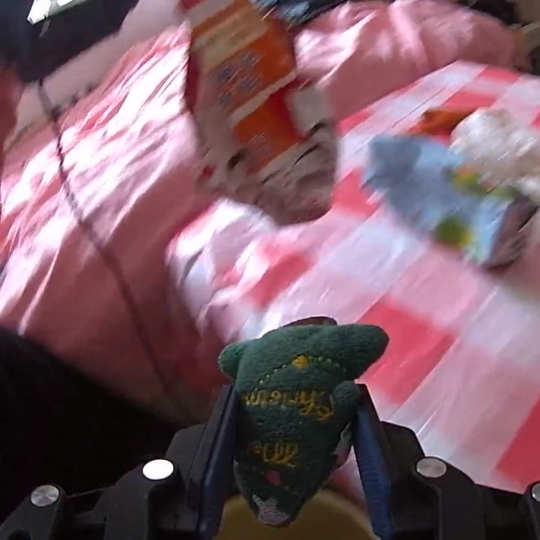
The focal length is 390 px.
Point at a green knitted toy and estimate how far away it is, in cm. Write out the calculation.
Location: (294, 376)
Opposite edges: (299, 326), (323, 485)
Size in the image = √((323 - 299)² + (485 - 326)²) = 161 px
Physical size ≈ 4.7 cm
Distance = focal length · physical size / size in the image = 390 · 4.7 / 161 = 11.4 cm
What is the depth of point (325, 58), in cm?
46.8
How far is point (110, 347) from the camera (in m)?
0.35
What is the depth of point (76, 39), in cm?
15.0
